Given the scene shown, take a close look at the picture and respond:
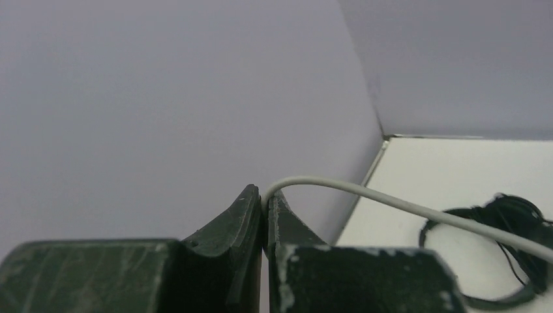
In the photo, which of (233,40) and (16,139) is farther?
(233,40)

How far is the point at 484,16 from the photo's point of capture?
17.28 inches

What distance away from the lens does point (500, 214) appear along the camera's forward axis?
1.283ft

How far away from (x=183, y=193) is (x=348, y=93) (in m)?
0.41

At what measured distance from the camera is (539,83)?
462 millimetres

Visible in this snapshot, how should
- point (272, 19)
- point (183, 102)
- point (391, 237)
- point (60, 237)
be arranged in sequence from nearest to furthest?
1. point (60, 237)
2. point (183, 102)
3. point (272, 19)
4. point (391, 237)

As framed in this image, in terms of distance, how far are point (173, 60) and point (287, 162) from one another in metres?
0.24

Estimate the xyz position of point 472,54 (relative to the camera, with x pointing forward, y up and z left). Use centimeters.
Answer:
(48.6, 18.4, -34.4)

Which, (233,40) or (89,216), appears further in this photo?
(233,40)

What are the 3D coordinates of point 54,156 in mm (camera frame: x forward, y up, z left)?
(259, 4, 205)

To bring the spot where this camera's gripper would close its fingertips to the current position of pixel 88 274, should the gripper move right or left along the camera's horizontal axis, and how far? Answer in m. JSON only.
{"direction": "left", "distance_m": 0.016}

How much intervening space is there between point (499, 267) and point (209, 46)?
505 millimetres

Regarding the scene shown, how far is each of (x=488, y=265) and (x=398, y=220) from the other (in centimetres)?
15.2

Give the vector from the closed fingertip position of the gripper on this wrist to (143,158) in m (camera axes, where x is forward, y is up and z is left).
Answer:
(0.167, 0.018, 0.143)

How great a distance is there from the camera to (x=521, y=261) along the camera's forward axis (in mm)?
354

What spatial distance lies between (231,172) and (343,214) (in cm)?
30.9

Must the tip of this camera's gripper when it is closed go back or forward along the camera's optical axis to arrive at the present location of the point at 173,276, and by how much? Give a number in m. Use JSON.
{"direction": "back", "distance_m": 0.114}

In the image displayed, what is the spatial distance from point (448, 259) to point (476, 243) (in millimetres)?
49

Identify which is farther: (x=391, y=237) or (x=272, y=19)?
(x=391, y=237)

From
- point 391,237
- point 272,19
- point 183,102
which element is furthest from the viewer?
point 391,237

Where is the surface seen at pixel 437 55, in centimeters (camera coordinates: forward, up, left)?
(52.0, 19.4, -30.3)

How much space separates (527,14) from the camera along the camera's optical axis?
0.41 metres

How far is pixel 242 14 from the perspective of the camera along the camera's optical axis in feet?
1.28

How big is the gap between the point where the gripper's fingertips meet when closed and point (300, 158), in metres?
0.36

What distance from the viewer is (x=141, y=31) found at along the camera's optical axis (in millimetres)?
302

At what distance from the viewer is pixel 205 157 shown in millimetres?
373

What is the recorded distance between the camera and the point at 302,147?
0.51 meters
